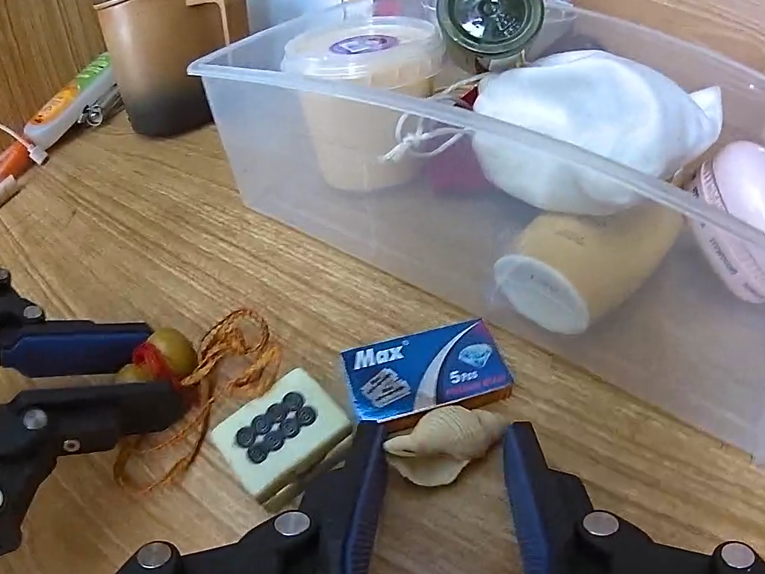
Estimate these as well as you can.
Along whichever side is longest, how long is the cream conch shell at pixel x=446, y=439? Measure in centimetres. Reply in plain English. Roughly 3.1 centimeters.
